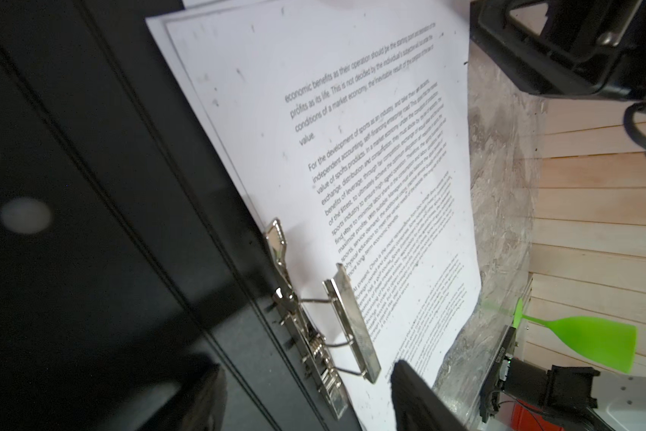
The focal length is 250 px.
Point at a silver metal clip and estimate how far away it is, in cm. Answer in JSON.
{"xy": [309, 339], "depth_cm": 12.3}
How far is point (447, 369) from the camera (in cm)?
29.6
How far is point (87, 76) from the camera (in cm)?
6.3
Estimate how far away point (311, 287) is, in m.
0.122
